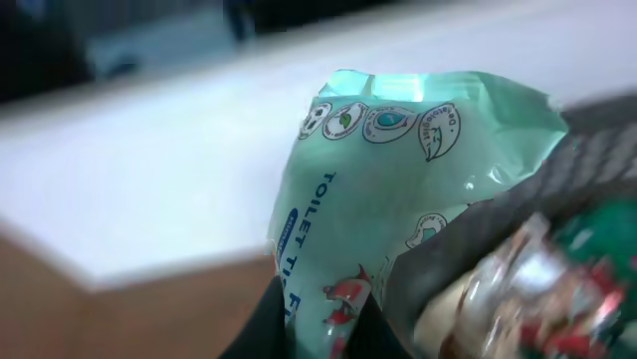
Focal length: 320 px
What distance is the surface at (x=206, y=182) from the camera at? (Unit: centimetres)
The surface at (x=206, y=182) appears at a camera distance of 52.6 centimetres.
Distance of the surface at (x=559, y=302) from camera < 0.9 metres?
Yes.
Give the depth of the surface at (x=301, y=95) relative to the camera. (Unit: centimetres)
In camera coordinates, the surface at (x=301, y=95) has a depth of 43.7 centimetres.
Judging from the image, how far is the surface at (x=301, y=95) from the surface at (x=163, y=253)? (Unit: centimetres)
The real-world distance between the surface at (x=301, y=95) and the surface at (x=163, y=253) is approximately 46.1 centimetres.
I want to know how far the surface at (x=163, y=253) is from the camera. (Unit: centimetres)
The camera is separated from the surface at (x=163, y=253) by 66.6 centimetres.
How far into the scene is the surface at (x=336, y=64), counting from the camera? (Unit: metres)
From the lens, the surface at (x=336, y=64) is about 0.416 metres away.
